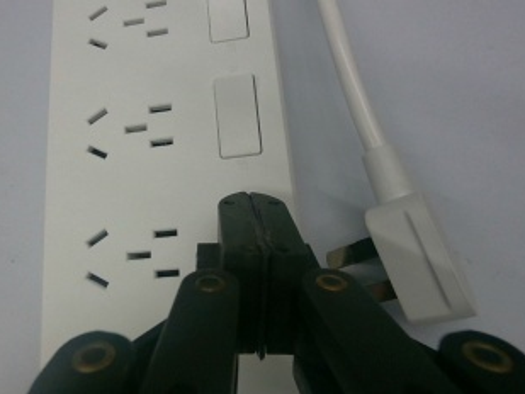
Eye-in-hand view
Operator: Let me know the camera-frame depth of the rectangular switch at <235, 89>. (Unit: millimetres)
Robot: ~125 mm
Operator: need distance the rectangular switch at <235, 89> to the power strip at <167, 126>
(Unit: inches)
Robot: ~1.0 in
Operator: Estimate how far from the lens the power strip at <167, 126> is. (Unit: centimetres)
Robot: ~12.6 cm
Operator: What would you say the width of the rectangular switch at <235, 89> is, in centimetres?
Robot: ~1.3 cm
